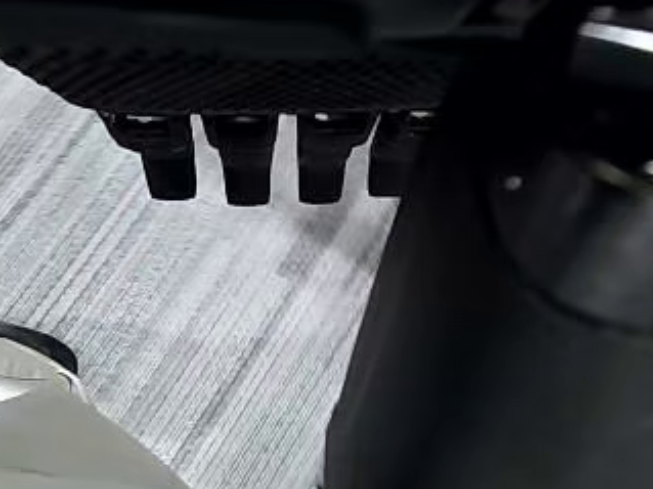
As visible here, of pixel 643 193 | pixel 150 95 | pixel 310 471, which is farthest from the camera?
pixel 310 471

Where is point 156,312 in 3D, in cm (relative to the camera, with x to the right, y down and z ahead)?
(-17.0, 6.9, 61.9)

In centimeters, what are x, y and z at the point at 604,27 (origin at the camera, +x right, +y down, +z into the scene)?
(2.1, -1.7, 5.1)

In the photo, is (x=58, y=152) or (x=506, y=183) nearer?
(x=506, y=183)

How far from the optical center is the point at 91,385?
0.59 meters

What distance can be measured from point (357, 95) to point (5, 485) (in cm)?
8.1

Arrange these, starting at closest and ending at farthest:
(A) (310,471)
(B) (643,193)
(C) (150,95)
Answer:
(B) (643,193), (C) (150,95), (A) (310,471)

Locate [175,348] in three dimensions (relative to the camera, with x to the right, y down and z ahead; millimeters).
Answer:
(-150, 105, 611)

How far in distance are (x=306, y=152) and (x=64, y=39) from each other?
83 mm

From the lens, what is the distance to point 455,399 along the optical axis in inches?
2.22

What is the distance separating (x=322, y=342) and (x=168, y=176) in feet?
1.64

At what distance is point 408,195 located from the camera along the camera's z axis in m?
0.06

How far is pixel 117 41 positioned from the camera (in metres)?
0.06

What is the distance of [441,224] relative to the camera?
5.5 centimetres

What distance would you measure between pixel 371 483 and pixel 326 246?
23.87 inches

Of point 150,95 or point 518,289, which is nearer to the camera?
point 518,289

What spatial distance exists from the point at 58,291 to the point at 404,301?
615 mm

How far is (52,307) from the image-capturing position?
60.3cm

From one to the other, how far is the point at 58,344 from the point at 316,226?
28.9cm

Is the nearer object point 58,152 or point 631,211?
point 631,211

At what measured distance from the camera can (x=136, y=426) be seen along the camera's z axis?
58.2 cm

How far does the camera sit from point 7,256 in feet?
2.01

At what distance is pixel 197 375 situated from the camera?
1.991 ft
